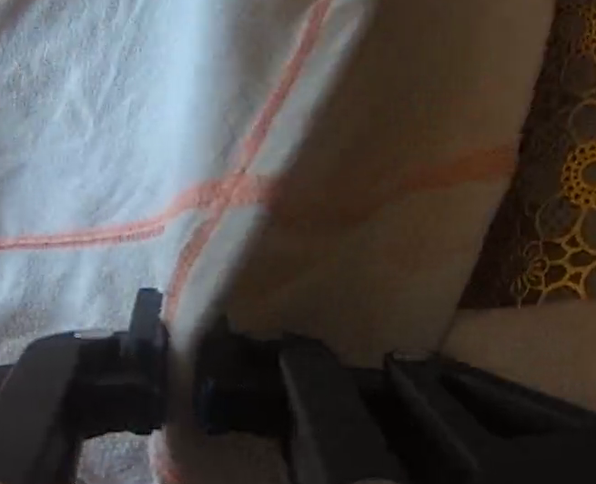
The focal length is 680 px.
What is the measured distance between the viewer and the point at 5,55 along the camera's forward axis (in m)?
0.29

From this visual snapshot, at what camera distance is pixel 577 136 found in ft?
0.59

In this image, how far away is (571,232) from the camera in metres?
0.17

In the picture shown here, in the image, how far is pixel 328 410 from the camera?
80 millimetres

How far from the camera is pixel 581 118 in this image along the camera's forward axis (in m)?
0.18

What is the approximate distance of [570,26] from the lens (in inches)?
7.25

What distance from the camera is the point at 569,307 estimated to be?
163 millimetres

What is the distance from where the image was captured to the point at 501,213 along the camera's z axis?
0.18m
